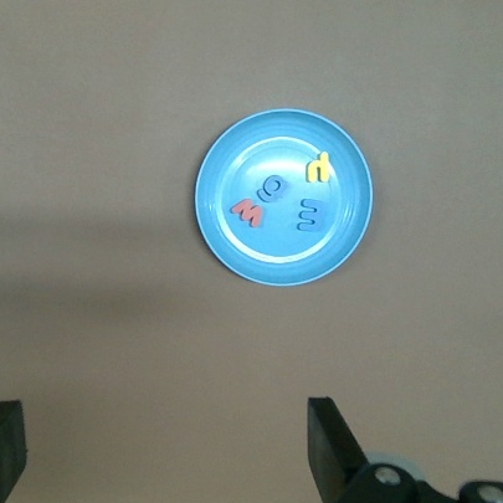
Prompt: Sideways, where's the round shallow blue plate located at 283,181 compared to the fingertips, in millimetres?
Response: right: 112 millimetres

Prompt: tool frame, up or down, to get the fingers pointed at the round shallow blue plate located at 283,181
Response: up

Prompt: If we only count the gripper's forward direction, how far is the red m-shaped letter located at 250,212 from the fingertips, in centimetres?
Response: 39.7 centimetres

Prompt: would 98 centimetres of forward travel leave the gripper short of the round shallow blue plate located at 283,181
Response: no

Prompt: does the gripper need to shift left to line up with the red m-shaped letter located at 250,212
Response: no

